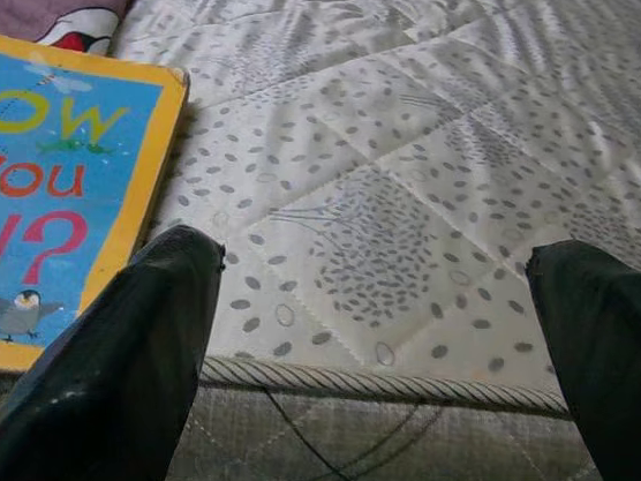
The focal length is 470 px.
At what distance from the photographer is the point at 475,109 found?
0.34 meters

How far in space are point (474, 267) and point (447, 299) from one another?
28mm

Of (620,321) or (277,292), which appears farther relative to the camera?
(277,292)

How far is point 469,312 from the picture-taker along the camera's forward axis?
225 millimetres

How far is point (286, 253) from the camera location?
0.23 m

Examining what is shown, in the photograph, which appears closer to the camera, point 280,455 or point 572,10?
point 280,455

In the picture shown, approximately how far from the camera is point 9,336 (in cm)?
18.0

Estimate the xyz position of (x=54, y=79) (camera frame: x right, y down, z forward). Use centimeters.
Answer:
(-14.6, -8.9, 26.2)

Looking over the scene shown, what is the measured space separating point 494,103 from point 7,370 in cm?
33.6

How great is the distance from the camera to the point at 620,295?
0.07 meters

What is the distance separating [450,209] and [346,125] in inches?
3.56

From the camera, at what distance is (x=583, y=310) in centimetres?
7.9

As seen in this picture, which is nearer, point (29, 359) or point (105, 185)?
point (29, 359)

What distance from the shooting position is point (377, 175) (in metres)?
0.28

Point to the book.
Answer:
[52,180]

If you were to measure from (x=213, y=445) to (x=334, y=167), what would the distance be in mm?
161

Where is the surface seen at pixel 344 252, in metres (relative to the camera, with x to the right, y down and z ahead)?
(0.012, 0.006, 0.239)

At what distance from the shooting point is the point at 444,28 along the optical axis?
0.42 m
